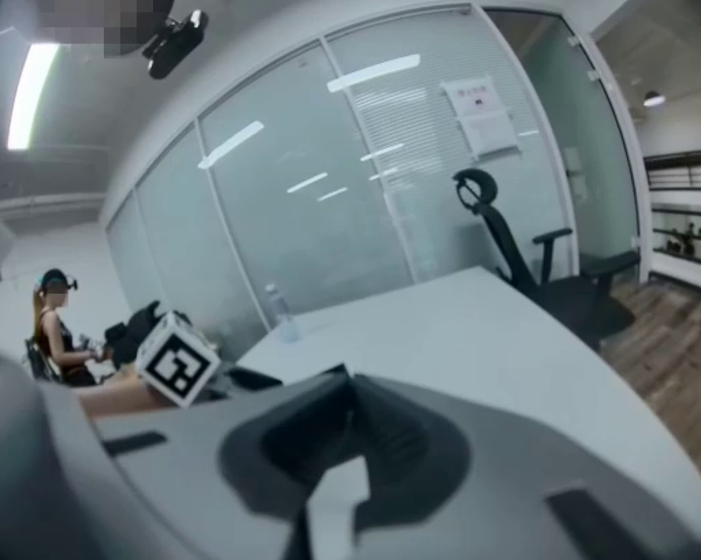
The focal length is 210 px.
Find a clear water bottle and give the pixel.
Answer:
(276, 306)

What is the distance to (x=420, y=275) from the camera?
3.811 feet

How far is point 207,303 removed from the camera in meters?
1.554

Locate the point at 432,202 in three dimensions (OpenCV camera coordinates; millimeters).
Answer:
(453, -425, 1046)

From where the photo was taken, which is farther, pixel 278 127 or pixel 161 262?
pixel 161 262

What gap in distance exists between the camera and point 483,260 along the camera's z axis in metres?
1.067

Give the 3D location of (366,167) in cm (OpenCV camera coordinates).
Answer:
(9.2, -63.3, 106.0)

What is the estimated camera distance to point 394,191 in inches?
42.11

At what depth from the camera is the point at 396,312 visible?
2.303 feet

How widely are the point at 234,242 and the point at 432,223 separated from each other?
1322mm

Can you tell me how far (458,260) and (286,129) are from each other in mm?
1317

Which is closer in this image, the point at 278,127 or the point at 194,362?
the point at 194,362

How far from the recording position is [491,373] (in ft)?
0.996

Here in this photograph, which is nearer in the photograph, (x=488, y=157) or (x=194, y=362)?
(x=194, y=362)

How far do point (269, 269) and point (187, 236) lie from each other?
854mm

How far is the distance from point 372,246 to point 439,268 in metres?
0.410

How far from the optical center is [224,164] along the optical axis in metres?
1.207

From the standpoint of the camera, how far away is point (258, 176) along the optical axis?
1.188 meters
